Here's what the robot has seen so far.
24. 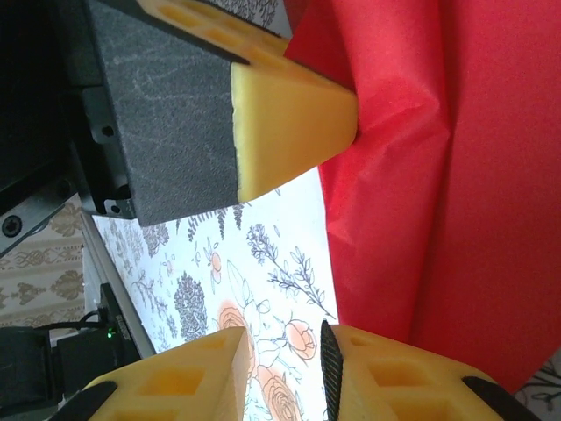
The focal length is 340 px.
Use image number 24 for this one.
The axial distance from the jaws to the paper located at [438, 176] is 1.0 centimetres.
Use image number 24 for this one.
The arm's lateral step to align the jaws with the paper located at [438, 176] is 3.7 centimetres to the right.
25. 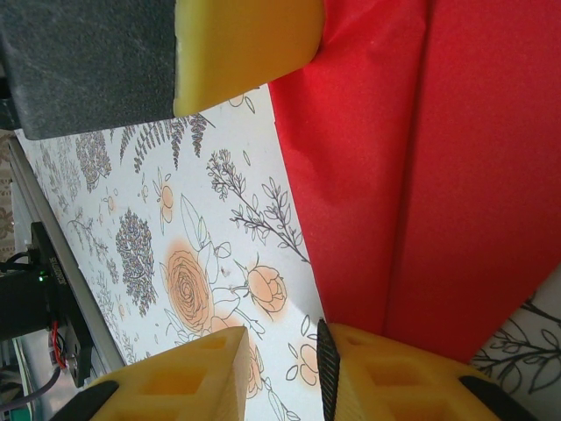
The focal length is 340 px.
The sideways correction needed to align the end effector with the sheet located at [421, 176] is 2.8 centimetres to the right.
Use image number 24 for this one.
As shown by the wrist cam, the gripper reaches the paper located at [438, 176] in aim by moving up.
